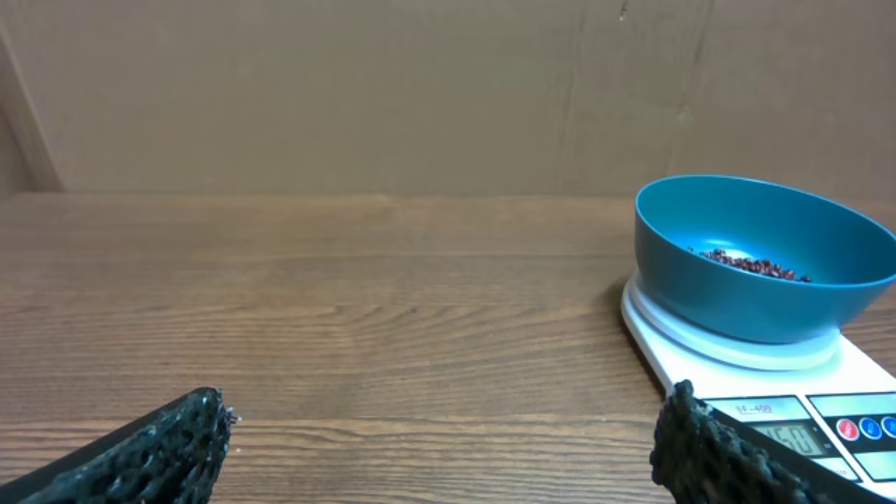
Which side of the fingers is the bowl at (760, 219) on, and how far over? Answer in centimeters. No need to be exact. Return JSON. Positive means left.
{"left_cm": -27}

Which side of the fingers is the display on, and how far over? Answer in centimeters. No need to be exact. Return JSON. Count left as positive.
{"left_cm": -21}

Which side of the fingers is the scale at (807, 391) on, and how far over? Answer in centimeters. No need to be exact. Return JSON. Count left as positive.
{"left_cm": -23}

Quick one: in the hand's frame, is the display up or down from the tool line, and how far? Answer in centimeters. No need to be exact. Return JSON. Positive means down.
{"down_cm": 14}

